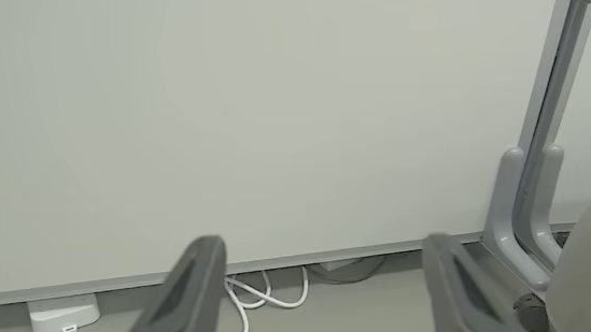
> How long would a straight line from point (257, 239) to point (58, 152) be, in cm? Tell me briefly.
The distance from point (257, 239) to point (58, 152) is 29.3 centimeters.
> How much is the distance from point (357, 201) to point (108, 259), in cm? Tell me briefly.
Point (108, 259) lies at a distance from point (357, 201) of about 37.2 centimeters.
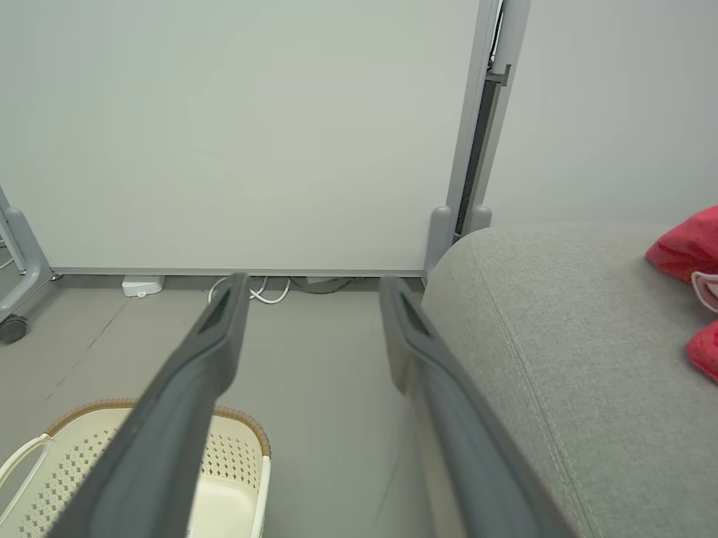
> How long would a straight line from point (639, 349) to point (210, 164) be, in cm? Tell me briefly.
The distance from point (639, 349) to point (210, 164) is 69.5 centimeters.
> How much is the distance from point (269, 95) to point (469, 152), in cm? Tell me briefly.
Point (469, 152) lies at a distance from point (269, 95) of about 38.4 centimeters.
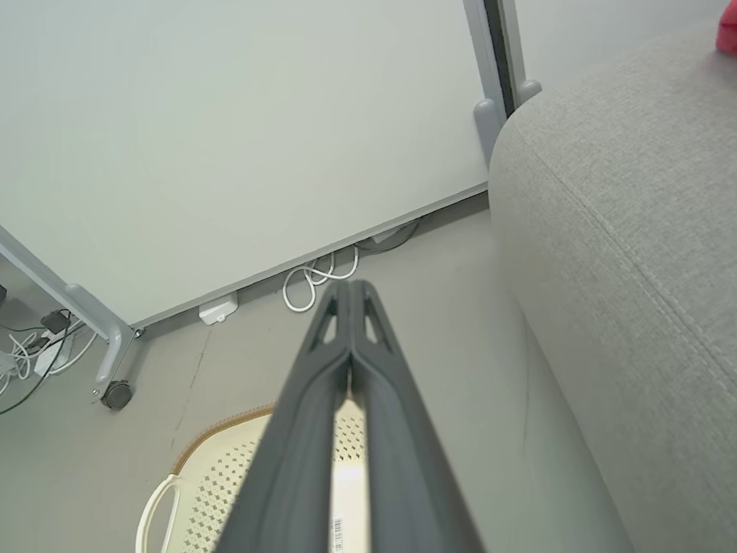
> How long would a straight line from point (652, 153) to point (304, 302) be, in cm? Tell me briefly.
The distance from point (652, 153) to point (304, 302) is 70.6 centimeters.
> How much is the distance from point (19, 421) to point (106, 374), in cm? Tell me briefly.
Point (106, 374) lies at a distance from point (19, 421) of about 40.5 centimeters.
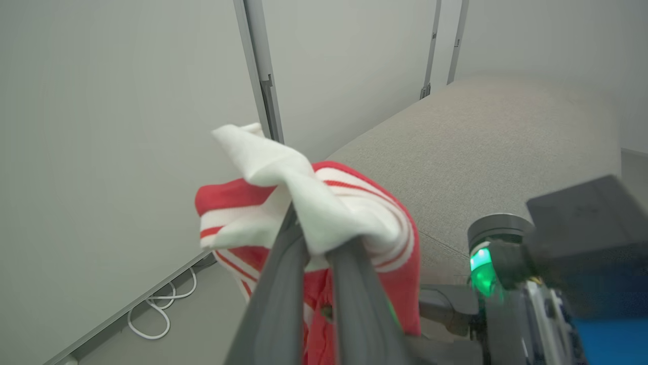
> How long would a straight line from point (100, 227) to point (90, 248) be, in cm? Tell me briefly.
The distance from point (100, 227) to point (90, 248) is 4.9 centimeters.
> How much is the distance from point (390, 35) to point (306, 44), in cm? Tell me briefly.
Point (306, 44) lies at a distance from point (390, 35) of about 47.9 centimeters.
